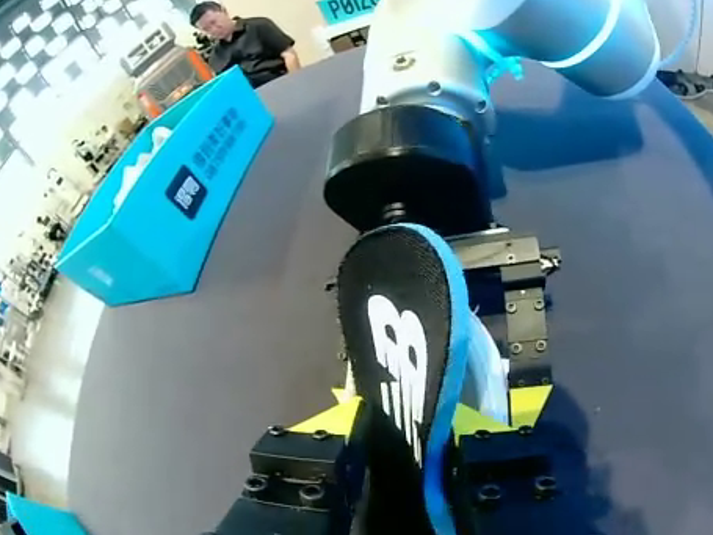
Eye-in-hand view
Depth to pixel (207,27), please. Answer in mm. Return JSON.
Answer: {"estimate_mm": 1301}
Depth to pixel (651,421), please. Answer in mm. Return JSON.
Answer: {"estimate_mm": 123}
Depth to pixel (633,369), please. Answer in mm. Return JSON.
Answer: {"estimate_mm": 146}
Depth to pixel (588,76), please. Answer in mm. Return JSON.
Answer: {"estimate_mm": 173}
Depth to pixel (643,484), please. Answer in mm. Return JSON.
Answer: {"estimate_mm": 105}
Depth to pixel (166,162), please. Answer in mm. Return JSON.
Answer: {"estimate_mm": 351}
